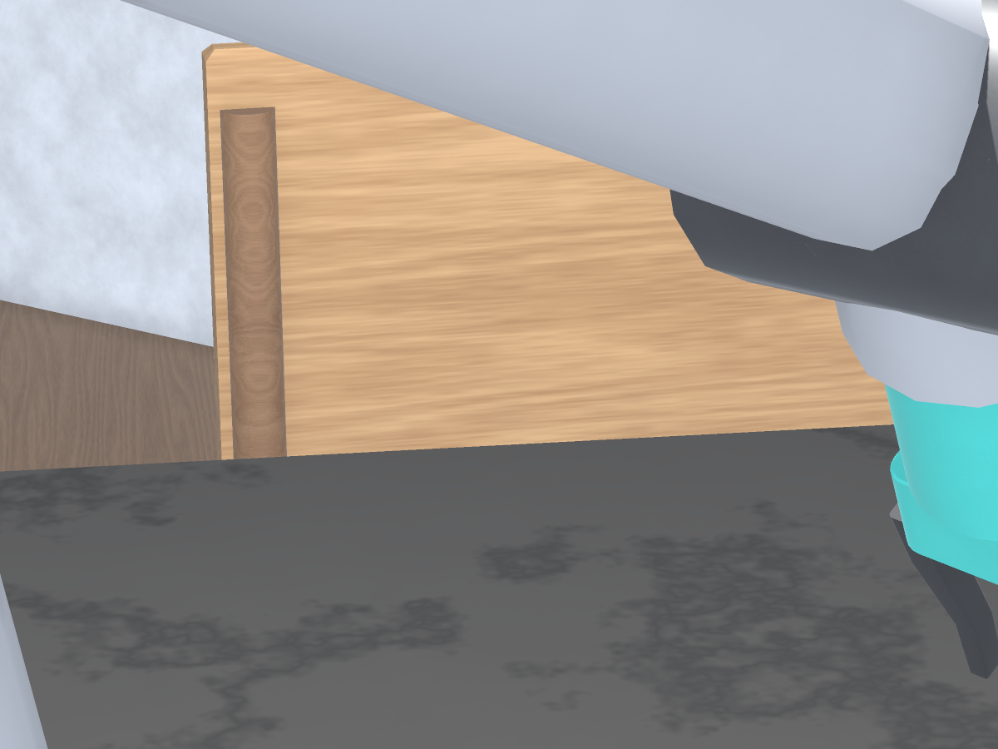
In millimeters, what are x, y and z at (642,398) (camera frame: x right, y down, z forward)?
(76, 12, 1903)

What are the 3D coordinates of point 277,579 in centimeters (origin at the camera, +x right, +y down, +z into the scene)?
(-9.2, 8.5, 149.7)

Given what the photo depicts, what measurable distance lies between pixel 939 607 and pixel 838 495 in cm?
13.2

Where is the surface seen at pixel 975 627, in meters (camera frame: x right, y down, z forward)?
(0.154, 0.082, 1.169)

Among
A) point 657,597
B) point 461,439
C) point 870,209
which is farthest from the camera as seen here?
point 461,439

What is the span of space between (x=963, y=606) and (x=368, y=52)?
17.35 inches

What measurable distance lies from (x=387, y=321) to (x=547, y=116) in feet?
3.380

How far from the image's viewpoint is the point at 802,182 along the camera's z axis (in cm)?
90.3

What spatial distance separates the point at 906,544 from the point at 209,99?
29.09 inches

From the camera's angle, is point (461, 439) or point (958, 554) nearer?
point (958, 554)

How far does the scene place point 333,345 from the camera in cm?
186.4

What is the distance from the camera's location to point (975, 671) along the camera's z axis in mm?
1188

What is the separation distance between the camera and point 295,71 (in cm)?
181.5

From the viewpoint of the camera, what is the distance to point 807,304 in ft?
6.243

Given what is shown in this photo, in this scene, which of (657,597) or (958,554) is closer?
(958,554)

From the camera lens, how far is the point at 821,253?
97.6 centimetres

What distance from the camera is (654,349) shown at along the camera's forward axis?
74.64 inches

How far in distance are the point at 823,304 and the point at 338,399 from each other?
0.261 meters

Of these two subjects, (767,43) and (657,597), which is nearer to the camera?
(767,43)

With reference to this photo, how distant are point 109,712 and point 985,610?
36.9 cm

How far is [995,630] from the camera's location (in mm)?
1180

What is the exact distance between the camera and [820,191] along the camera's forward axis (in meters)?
0.910

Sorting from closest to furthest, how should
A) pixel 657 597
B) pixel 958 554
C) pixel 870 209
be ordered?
pixel 870 209, pixel 958 554, pixel 657 597
